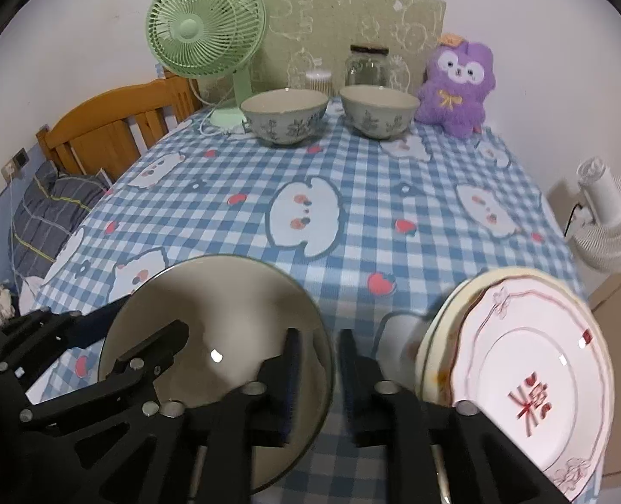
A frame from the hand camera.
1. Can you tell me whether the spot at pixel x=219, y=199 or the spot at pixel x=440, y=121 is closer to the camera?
The spot at pixel x=219, y=199
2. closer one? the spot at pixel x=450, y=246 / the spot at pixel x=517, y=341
The spot at pixel x=517, y=341
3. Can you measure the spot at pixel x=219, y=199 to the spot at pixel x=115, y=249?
Around 14.5 centimetres
